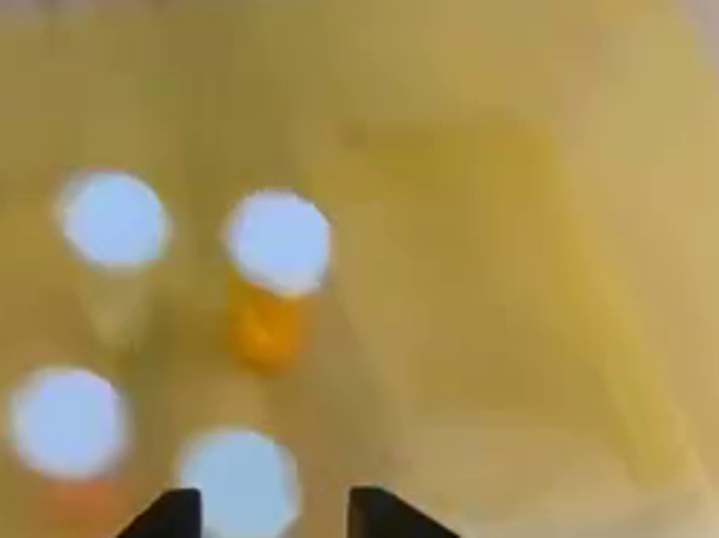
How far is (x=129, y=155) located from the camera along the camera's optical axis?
309mm

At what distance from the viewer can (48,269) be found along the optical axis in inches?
11.50

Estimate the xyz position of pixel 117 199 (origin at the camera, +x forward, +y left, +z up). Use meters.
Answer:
(0.241, 0.063, 0.018)

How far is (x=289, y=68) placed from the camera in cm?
30.4

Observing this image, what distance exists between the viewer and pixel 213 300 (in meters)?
0.30

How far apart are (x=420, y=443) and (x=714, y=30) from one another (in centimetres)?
21.5

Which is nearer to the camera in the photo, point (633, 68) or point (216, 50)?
point (216, 50)

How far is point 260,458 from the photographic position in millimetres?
211

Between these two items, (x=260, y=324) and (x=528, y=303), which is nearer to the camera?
(x=260, y=324)

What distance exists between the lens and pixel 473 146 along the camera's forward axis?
34.9 cm

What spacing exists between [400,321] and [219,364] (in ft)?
0.20

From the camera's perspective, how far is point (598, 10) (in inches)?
12.60

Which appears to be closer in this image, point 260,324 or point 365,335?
point 260,324

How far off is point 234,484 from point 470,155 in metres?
0.18

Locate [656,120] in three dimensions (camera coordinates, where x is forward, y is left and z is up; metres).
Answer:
(0.315, -0.089, 0.045)

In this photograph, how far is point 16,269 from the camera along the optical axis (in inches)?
11.41

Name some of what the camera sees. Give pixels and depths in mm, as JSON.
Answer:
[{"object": "yellow bin", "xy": [417, 277], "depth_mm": 319}, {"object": "small white-capped bottle", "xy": [240, 487], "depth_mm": 205}]

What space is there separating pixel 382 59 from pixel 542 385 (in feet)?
0.38
